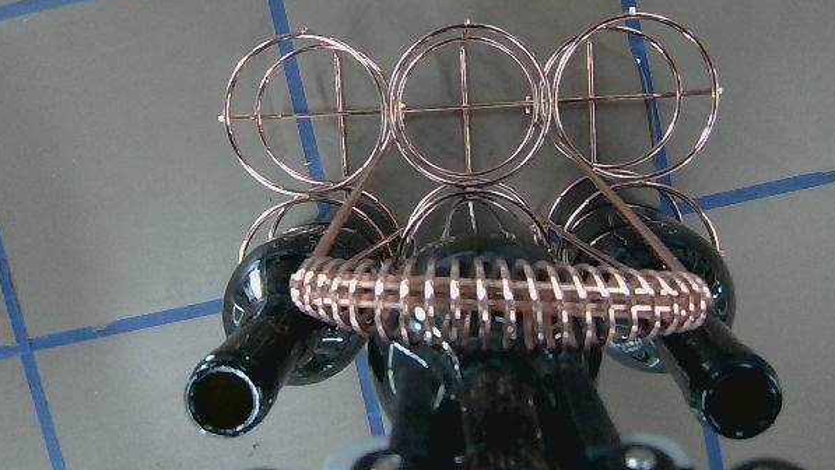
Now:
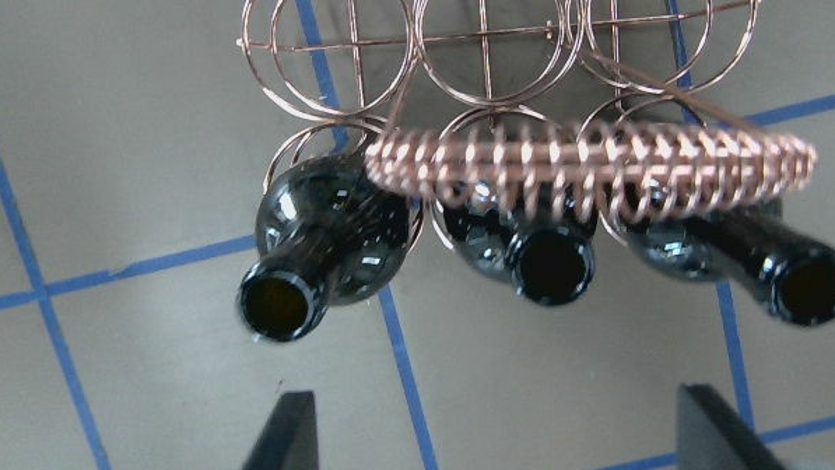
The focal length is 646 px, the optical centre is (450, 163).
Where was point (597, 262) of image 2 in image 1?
hidden
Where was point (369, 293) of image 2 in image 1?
[336, 369]
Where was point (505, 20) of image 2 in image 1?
[485, 93]
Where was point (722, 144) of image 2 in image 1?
[621, 283]
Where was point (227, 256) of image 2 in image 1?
[207, 317]
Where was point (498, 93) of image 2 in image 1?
[476, 165]
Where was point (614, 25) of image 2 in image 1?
[591, 102]
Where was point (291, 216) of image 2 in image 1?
[258, 294]
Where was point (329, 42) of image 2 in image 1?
[315, 111]
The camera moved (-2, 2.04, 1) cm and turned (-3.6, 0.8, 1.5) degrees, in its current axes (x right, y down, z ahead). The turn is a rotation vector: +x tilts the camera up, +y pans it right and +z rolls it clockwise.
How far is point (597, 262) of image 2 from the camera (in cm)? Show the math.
Same point in image 1: hidden, so can't triangulate
Depth by eye ~ 46.2 cm
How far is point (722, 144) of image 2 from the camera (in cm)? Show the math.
Same point in image 1: (621, 283)
Lens distortion: small
With the camera's turn undone = (621, 283) rotated by (3.6, -0.8, -1.5) degrees = (612, 237)
Parallax in x = 612 - 722 = -110 px
Pixels from centre = 612 - 450 = 162 px
Depth = (focal length * move right - pixels from centre * move ahead) / parallax = (646 * (-2) - 162 * 1) / (-110) = (-1292 - 162) / (-110) = -1454 / (-110) = 13.2 cm
